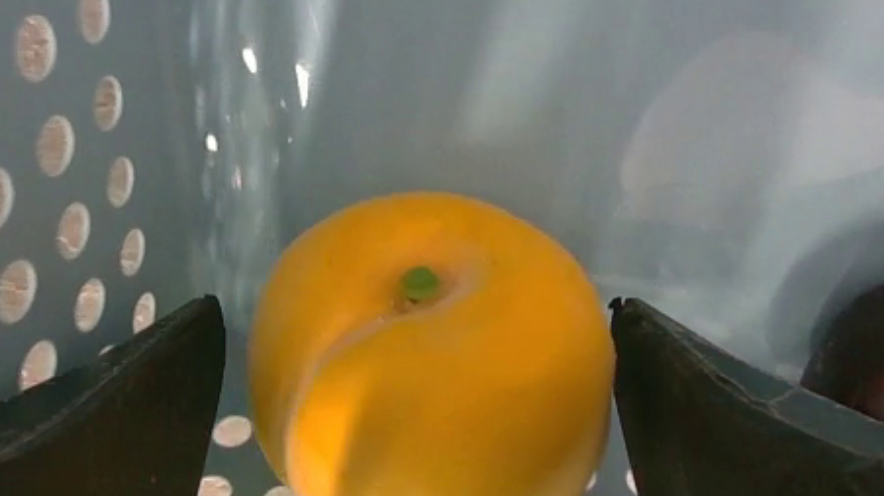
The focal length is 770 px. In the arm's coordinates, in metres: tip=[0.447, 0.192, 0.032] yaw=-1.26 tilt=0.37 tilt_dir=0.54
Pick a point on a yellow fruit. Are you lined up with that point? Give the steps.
Yellow fruit: at (428, 406)
Spot straight below the gripper: (413, 308)
Offset right in the picture ≈ 0.005 m
Offset up in the picture ≈ 0.013 m, ignoring height (the point only appears below the landing spot because of the viewpoint)
Picture right, in the arm's axes = (cos(yaw), sin(yaw)) = (cos(-1.26), sin(-1.26)) = (0.306, -0.952)
Picture up, in the arm's axes = (-sin(yaw), cos(yaw)) = (0.952, 0.306)
Move = offset right × picture right + offset up × picture up = 0.005 × (0.306, -0.952) + 0.013 × (0.952, 0.306) = (0.014, -0.001) m
Goal = tip + move = (0.447, 0.192) + (0.014, -0.001) = (0.461, 0.191) m
Length of the move = √(0.014² + (-0.001)²) = 0.014 m
Lined up (within 0.02 m)? 0.014 < 0.02, so yes
